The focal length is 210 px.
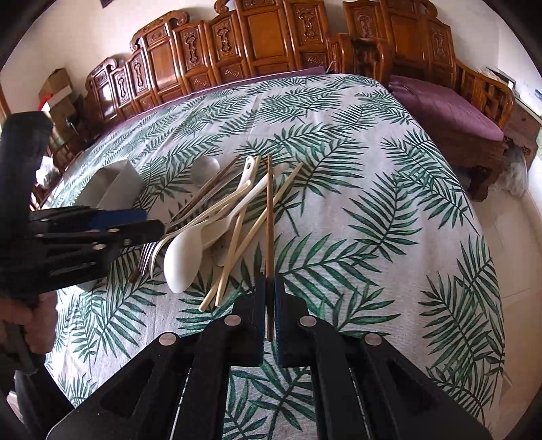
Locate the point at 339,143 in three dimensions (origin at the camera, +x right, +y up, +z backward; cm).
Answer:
(9.3, 11.4, -25.2)

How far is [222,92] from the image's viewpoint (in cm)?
50.6

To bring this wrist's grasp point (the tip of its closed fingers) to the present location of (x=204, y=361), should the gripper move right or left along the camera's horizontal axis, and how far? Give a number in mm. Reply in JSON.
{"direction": "left", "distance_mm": 21}

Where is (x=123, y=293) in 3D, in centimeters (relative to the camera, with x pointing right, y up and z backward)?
(-16.3, -7.3, -18.4)

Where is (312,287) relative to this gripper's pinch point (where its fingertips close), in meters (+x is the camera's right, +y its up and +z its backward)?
(0.032, -0.009, -0.027)

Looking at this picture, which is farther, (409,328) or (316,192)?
(316,192)

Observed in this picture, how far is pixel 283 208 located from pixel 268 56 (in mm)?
1140

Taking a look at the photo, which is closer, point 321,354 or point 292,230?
point 321,354

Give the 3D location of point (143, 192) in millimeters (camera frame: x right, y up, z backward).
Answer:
(-200, 57, -285)

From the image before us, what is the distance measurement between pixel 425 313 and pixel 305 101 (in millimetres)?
404

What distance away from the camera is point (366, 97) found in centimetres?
34.1

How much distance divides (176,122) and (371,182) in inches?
18.61

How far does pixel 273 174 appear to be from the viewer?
238 mm

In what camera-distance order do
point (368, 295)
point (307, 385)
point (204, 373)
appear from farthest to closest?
point (368, 295) > point (307, 385) > point (204, 373)

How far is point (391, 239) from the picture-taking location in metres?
0.164

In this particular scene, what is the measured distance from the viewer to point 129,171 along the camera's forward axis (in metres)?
0.256

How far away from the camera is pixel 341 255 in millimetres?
166

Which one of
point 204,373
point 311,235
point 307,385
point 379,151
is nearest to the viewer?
point 204,373

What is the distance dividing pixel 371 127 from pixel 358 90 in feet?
0.647

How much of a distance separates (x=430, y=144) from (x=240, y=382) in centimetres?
37.4

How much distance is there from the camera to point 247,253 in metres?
0.185

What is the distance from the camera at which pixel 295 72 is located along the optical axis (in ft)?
2.833

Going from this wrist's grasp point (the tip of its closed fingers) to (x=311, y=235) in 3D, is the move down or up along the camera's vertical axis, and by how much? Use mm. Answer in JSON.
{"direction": "up", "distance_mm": 31}

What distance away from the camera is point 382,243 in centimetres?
16.4

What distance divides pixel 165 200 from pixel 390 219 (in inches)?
10.64

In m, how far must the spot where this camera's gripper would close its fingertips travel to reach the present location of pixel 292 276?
0.040

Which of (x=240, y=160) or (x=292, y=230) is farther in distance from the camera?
(x=240, y=160)
